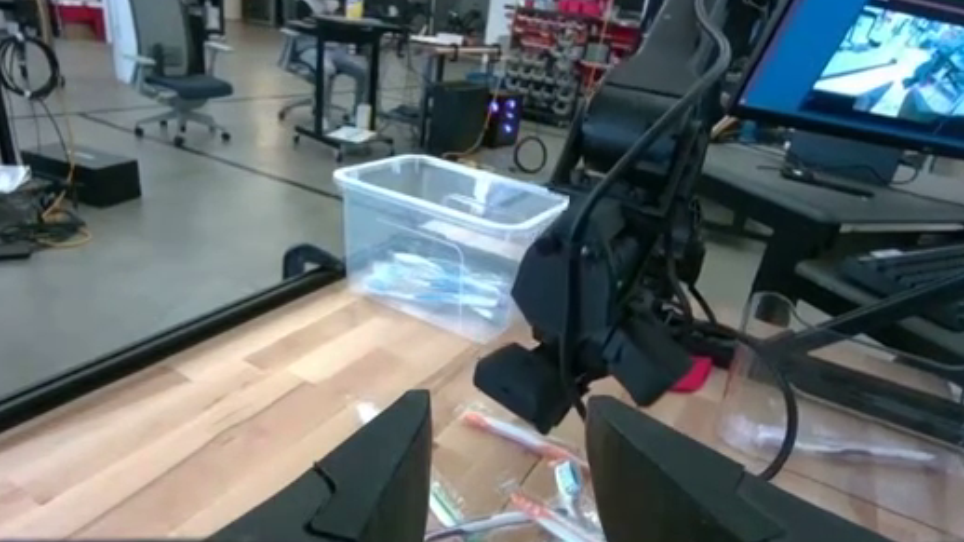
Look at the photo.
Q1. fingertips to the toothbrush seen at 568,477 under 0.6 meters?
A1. Yes.

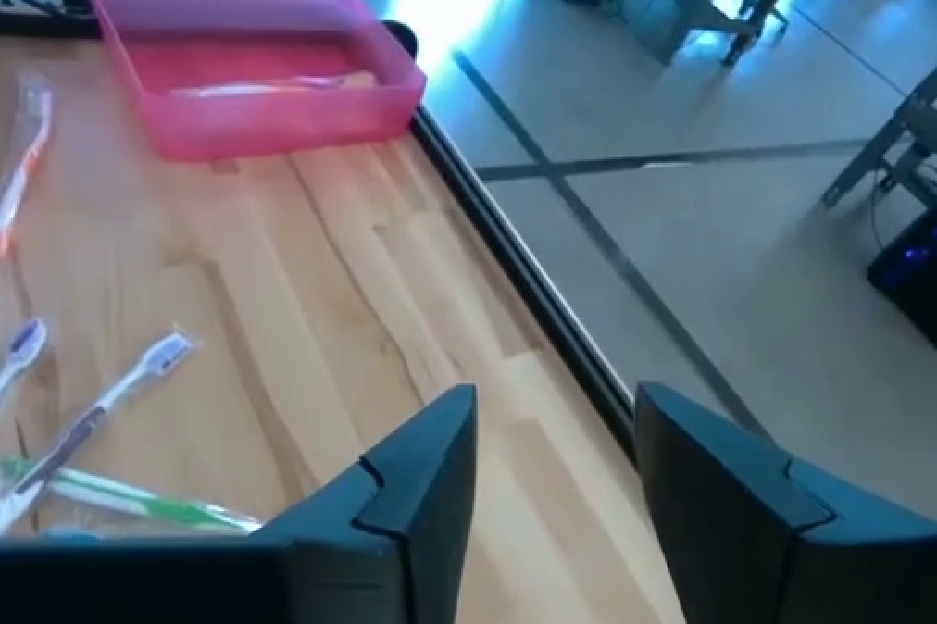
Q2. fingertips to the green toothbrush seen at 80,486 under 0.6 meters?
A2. Yes.

